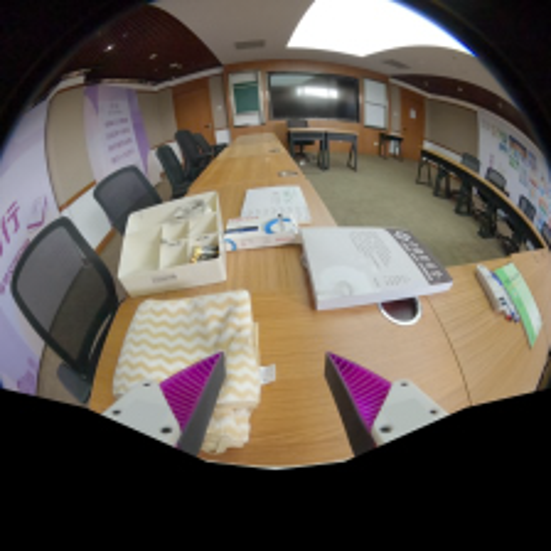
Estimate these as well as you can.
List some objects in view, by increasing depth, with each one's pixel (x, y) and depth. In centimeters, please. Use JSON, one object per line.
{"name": "yellow white chevron cloth", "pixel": [163, 338], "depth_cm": 22.7}
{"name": "thick white book", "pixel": [345, 264], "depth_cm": 36.1}
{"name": "white compartment storage box", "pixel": [158, 242], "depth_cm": 40.1}
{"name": "thick white book", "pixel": [264, 202], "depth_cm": 59.8}
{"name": "black mesh office chair", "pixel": [126, 190], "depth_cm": 93.2}
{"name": "black mesh office chair", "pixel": [166, 156], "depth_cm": 133.6}
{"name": "black mesh office chair", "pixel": [195, 161], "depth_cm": 186.3}

